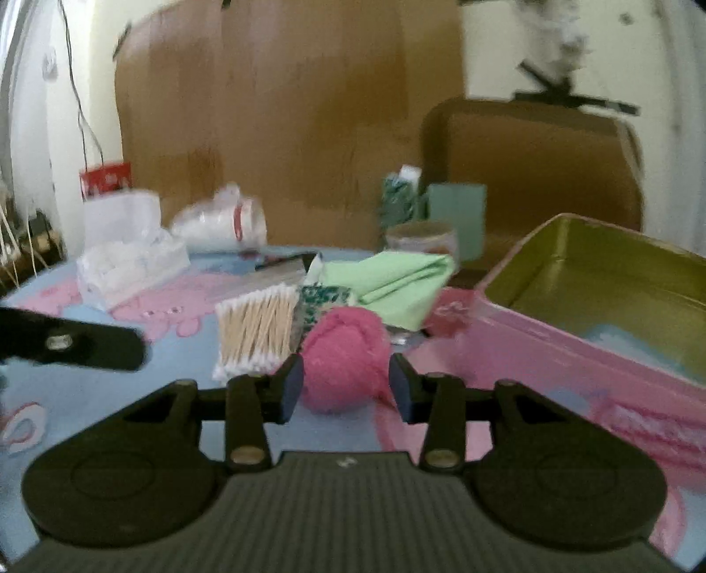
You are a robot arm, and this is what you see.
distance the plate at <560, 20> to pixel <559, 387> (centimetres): Can't see any plate
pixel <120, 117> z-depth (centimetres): 57.1
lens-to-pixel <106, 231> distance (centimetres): 33.1
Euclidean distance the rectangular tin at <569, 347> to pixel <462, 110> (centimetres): 39.1
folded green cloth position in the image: <392, 277>
